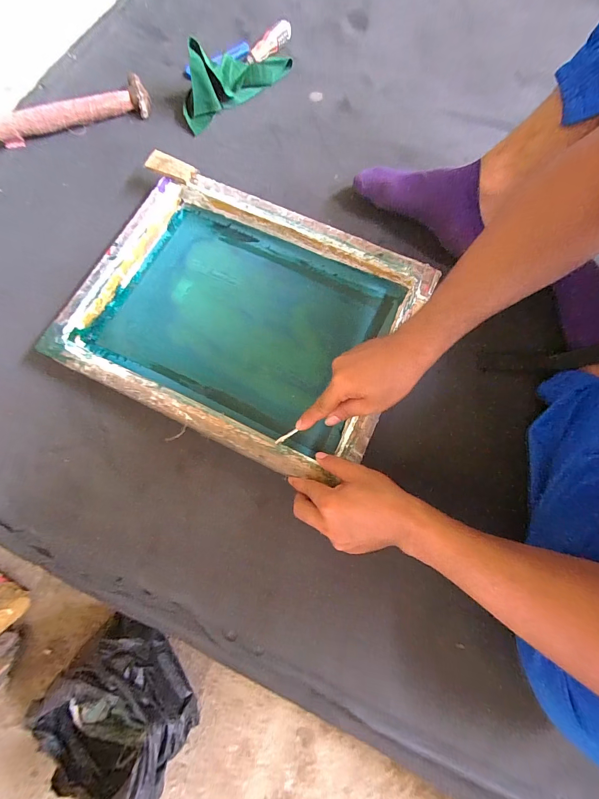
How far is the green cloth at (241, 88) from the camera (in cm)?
57.9
